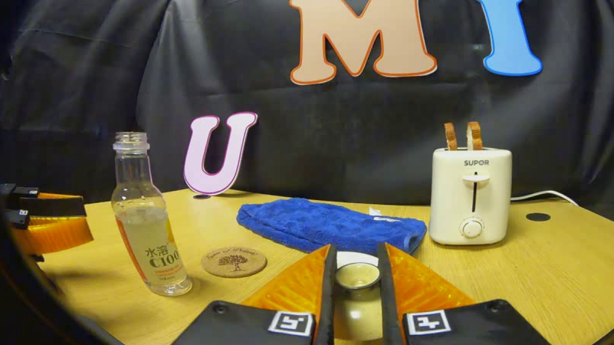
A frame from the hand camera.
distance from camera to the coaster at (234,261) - 33 centimetres.
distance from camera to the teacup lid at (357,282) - 12 centimetres.
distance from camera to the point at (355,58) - 57 centimetres.
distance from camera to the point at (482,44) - 42 centimetres.
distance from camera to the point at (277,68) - 68 centimetres.
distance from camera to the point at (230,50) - 74 centimetres.
